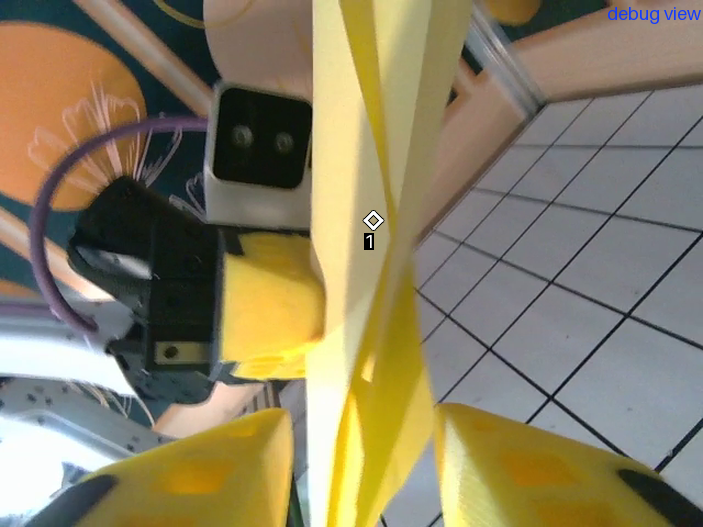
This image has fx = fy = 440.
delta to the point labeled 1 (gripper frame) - 3 millimeters right, then 39 millimeters up, then 22 millimeters forward.
